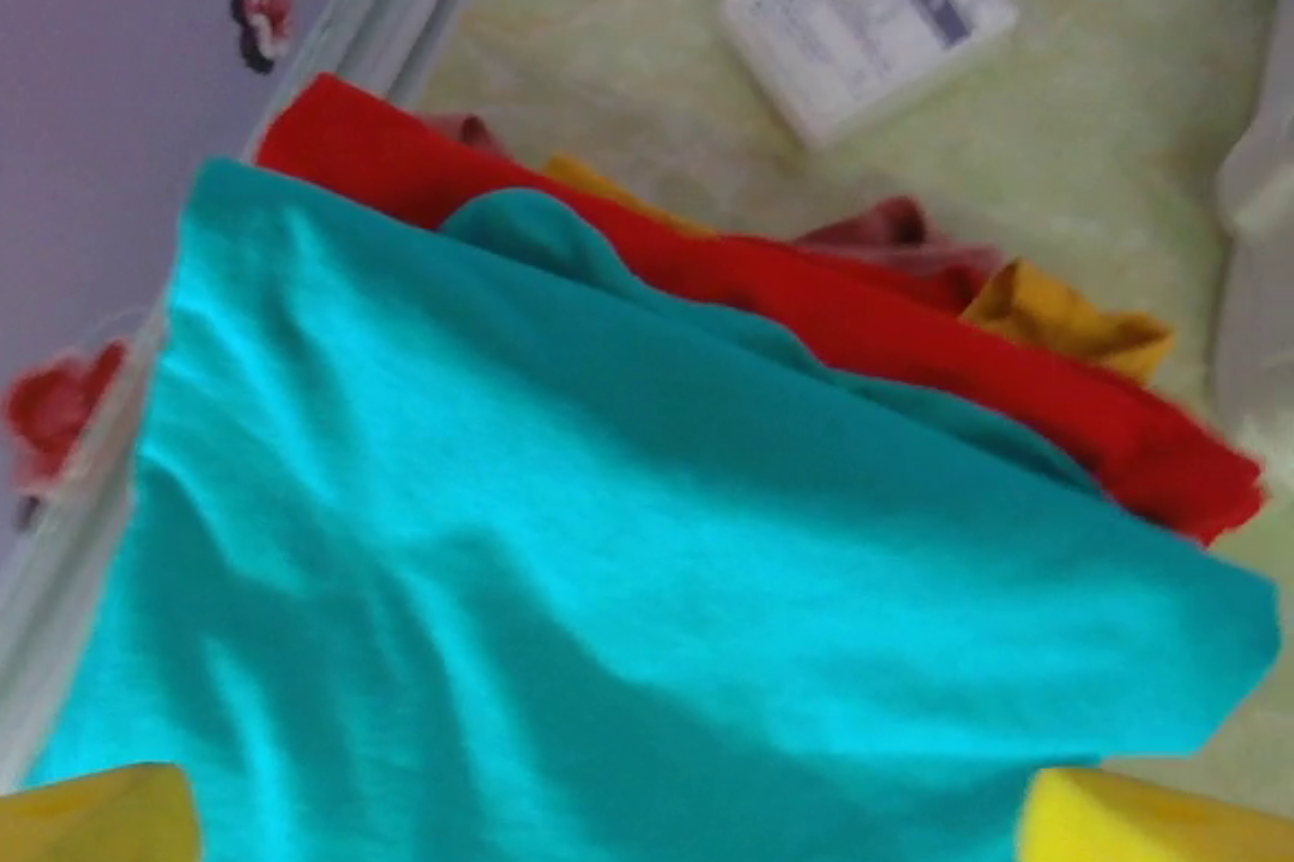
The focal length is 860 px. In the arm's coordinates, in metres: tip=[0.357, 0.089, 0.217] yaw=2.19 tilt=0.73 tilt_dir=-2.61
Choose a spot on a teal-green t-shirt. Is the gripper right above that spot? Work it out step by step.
Teal-green t-shirt: pixel (619, 621)
Where the gripper would land: (576, 717)
Gap right in the picture ≈ 0.009 m
Gap up in the picture ≈ 0.019 m
Picture right, in the arm's axes = (cos(yaw), sin(yaw)) = (cos(2.19), sin(2.19)) = (-0.580, 0.814)
Picture up, in the arm's axes = (-sin(yaw), cos(yaw)) = (-0.814, -0.580)
Move = gap right × picture right + gap up × picture up = 0.009 × (-0.580, 0.814) + 0.019 × (-0.814, -0.580) = (-0.021, -0.004) m
Target = tip + move = (0.357, 0.089) + (-0.021, -0.004) = (0.336, 0.085) m
Distance to move = √((-0.021)² + (-0.004)²) = 0.021 m
Lined up (within 0.02 m)? 0.021 ≥ 0.02, so no
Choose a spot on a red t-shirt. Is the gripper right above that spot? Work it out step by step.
Red t-shirt: pixel (881, 349)
Where the gripper would land: (576, 717)
Gap right in the picture ≈ 0.067 m
Gap up in the picture ≈ 0.081 m
Picture right, in the arm's axes = (cos(yaw), sin(yaw)) = (cos(2.19), sin(2.19)) = (-0.580, 0.814)
Picture up, in the arm's axes = (-sin(yaw), cos(yaw)) = (-0.814, -0.580)
Move = gap right × picture right + gap up × picture up = 0.067 × (-0.580, 0.814) + 0.081 × (-0.814, -0.580) = (-0.105, 0.008) m
Target = tip + move = (0.357, 0.089) + (-0.105, 0.008) = (0.252, 0.097) m
Distance to move = √((-0.105)² + 0.008²) = 0.105 m
Lined up (within 0.02 m)? 0.105 ≥ 0.02, so no
